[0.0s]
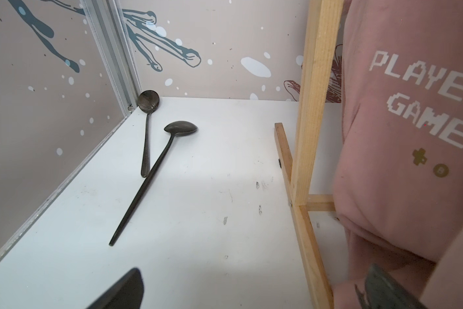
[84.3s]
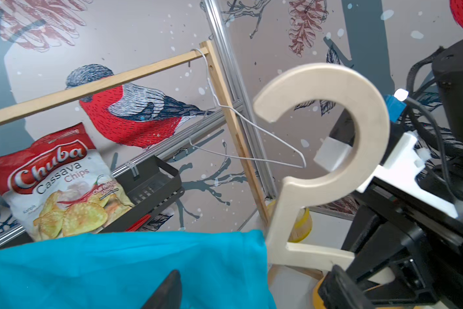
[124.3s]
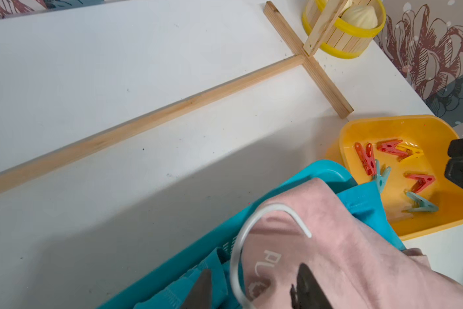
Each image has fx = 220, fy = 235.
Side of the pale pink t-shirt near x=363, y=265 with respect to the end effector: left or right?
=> right
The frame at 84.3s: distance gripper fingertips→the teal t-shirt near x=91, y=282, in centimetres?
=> approx. 11.4cm
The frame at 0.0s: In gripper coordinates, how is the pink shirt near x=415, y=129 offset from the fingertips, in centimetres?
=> right 10.6cm, up 3.6cm, forward 7.0cm
